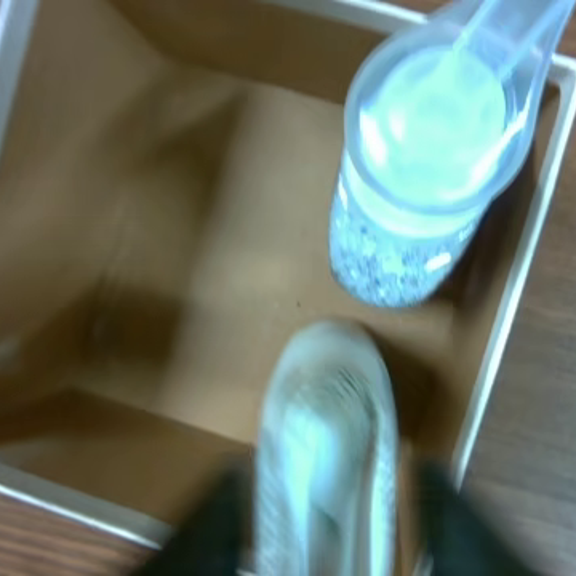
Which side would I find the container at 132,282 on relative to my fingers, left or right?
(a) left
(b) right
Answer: a
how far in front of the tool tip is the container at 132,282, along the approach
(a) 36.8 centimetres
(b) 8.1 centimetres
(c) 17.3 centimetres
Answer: c
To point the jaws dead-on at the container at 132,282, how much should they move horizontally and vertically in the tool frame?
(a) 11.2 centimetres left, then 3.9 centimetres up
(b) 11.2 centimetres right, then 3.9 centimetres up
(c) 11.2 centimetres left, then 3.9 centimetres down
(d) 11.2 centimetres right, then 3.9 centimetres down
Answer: c
